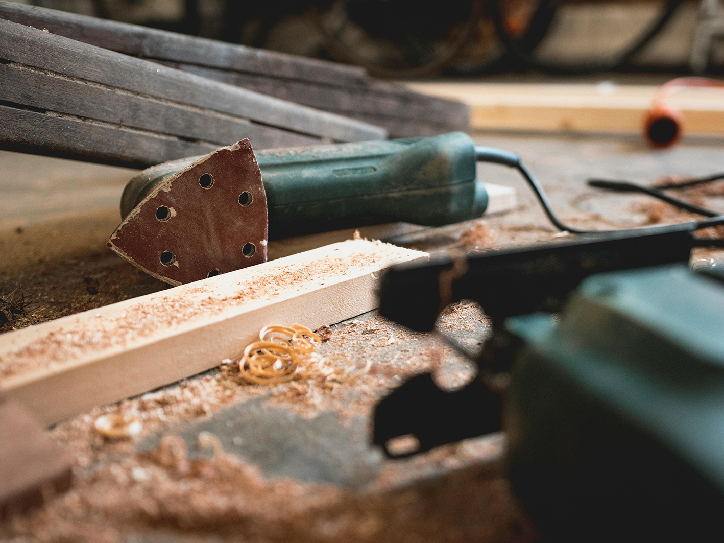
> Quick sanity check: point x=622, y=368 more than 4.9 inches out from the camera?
yes
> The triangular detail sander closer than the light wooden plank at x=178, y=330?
no
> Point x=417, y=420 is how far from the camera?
approximately 9.9 inches
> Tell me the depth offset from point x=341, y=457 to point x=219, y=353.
approximately 2.3 inches
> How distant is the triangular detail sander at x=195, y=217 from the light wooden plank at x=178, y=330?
approximately 3.5 inches
